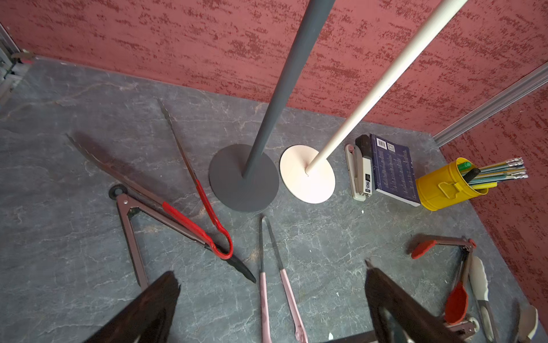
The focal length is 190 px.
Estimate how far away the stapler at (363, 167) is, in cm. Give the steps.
Actual size ≈ 5.6 cm
Endpoints: (348, 169), (372, 166)
Size in pixels = √((372 − 348)² + (169 − 166)²) = 24 px
Depth = focal length × actual size / size in pixels = 190 × 5.6 / 24 = 44.3 cm
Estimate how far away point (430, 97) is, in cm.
56.3
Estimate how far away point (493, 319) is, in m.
0.414
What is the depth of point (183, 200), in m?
0.326
